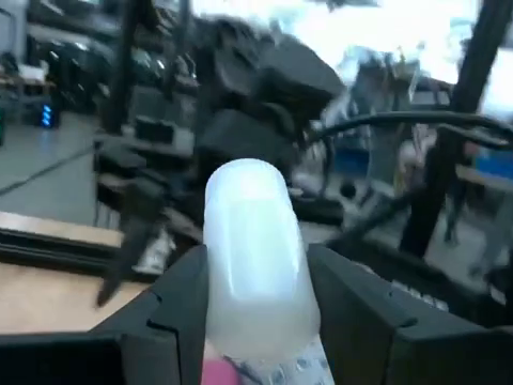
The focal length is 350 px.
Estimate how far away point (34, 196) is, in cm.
303.0
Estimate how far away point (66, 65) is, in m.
5.05
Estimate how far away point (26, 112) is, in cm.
483.0
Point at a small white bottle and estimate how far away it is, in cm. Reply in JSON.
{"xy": [262, 314], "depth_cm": 8.6}
